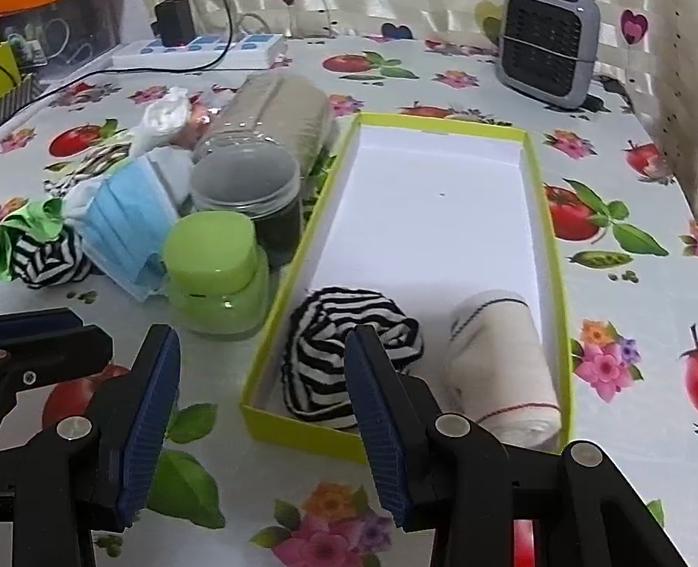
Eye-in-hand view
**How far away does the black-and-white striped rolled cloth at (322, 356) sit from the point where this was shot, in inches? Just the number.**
8.7

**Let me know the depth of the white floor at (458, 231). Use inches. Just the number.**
12.9

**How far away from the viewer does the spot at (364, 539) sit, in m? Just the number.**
0.190

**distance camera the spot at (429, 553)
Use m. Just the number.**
0.184

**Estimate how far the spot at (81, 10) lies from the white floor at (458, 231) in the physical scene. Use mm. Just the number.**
720

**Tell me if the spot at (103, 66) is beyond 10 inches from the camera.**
Yep

